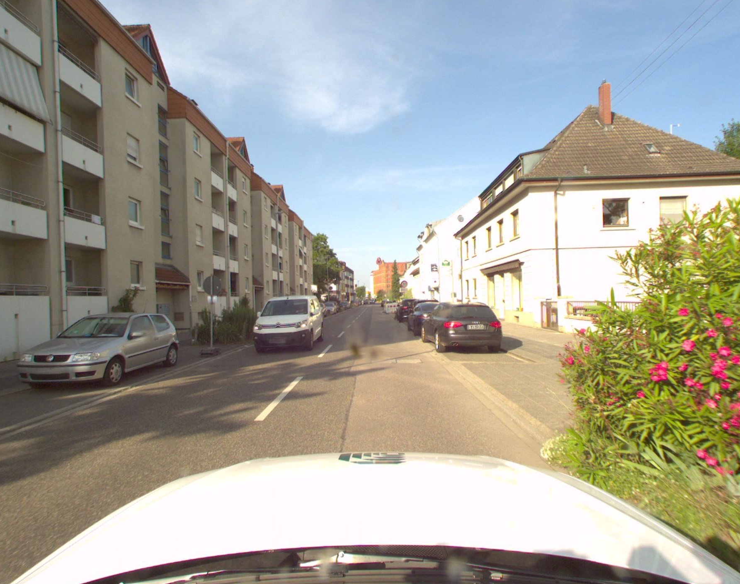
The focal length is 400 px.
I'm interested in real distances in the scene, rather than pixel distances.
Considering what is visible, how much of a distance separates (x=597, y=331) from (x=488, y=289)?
25.2 m

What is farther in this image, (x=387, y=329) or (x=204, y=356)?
(x=387, y=329)

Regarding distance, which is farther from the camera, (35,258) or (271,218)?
(271,218)

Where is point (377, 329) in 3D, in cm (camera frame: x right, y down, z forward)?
(37, 189, 2024)

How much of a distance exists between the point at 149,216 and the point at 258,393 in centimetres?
1602

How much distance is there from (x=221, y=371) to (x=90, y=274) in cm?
1090

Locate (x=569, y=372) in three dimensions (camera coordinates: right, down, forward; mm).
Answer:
(1806, 725, 3663)

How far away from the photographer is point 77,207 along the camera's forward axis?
53.0 feet

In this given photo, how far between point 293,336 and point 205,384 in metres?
4.82

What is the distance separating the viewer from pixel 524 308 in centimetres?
2061

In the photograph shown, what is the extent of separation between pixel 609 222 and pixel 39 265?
23379mm

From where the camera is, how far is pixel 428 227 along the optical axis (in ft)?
177

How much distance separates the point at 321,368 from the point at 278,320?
13.5 ft

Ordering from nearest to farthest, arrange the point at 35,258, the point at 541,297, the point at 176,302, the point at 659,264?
the point at 659,264 → the point at 35,258 → the point at 541,297 → the point at 176,302

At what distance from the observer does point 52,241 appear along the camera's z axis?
1323 centimetres

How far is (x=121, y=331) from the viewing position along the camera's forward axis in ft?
27.7

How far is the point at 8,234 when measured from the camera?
38.2 ft

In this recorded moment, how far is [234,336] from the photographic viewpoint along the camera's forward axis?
15748mm

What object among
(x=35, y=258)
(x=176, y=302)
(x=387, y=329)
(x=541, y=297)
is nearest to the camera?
(x=35, y=258)

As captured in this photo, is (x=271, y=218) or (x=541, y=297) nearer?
(x=541, y=297)

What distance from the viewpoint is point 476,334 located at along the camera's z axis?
10.6 meters

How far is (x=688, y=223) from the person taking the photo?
3134 mm

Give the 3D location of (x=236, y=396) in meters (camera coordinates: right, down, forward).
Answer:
(-2.19, 1.70, 6.61)
